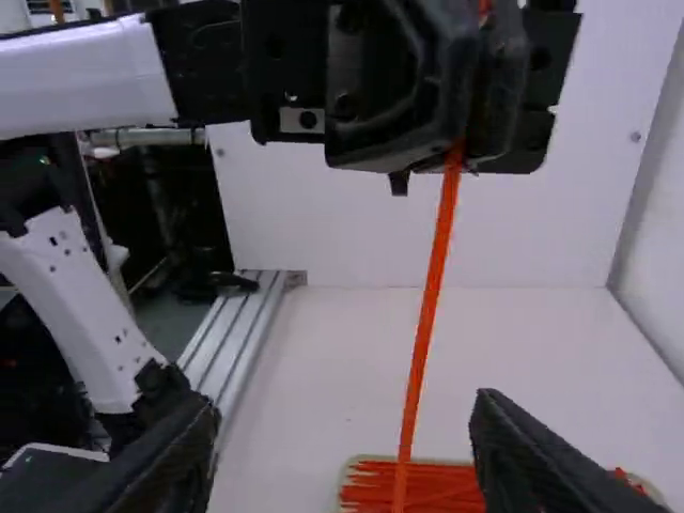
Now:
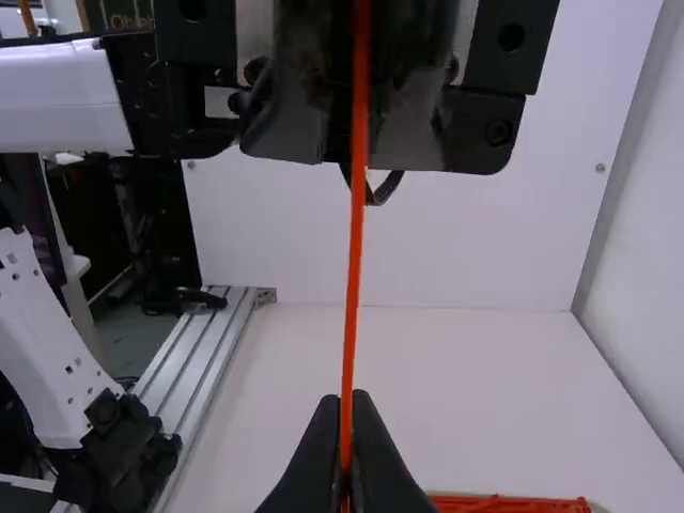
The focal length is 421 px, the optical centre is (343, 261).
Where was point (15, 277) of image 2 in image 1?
[67, 252]
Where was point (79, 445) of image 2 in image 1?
[130, 409]
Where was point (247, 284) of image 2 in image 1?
[278, 268]
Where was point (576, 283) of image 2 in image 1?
[611, 257]
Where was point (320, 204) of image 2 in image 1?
[347, 185]
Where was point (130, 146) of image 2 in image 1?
[175, 115]
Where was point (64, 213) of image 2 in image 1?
[102, 208]
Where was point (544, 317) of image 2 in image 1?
[578, 293]
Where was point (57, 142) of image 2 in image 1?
[102, 116]
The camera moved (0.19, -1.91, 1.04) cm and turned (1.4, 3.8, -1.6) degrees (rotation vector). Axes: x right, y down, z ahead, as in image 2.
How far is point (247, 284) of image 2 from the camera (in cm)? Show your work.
Match in image 1: (278, 268)
Lens distortion: small
With the camera's turn undone = (278, 268) rotated by (-1.4, -3.8, 1.6) degrees = (249, 276)
Shift in y = 276 − 284 = -8 px, too small to triangulate
Depth ≈ 88.6 cm
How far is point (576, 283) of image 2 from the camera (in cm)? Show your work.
Match in image 1: (611, 257)
Lens distortion: small
With the camera's turn undone = (611, 257) rotated by (-1.4, -3.8, 1.6) degrees = (573, 274)
Shift in y = 274 − 283 = -9 px, too small to triangulate
Depth ≈ 84.3 cm
